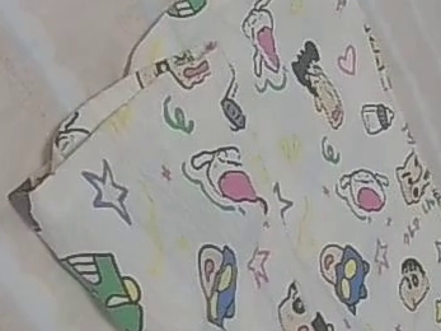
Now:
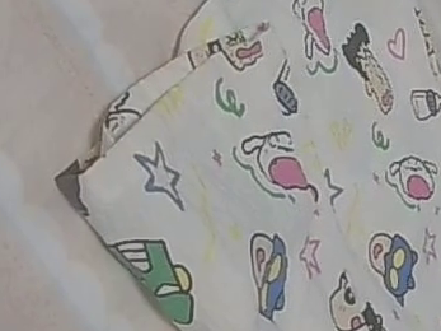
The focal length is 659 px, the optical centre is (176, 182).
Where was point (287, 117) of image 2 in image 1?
[236, 133]
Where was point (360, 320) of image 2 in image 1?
[309, 329]
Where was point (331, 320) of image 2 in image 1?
[280, 328]
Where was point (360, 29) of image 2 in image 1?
[310, 47]
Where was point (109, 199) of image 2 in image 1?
[59, 214]
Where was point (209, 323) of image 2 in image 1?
out of view
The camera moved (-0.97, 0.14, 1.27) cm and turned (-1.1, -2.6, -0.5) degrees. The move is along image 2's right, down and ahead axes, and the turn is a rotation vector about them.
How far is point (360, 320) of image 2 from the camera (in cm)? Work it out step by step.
Match in image 1: (309, 329)
Lens distortion: too large to triangulate
Depth by eye ≈ 37.6 cm
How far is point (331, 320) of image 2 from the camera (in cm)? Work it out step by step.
Match in image 1: (280, 328)
Lens distortion: small
Corrected for the turn = (280, 328) rotated by (1.1, 2.6, 0.5) degrees = (309, 317)
Parallax in x = 309 - 331 = -22 px
Pixels from centre = 309 - 176 = 133 px
Depth = (focal length * move right - pixels from centre * move ahead) / parallax = (659 * (-0.97) - 133 * 1.27) / (-22) = (-639.23 - 168.91) / (-22) = -808.14 / (-22) = 36.7 cm
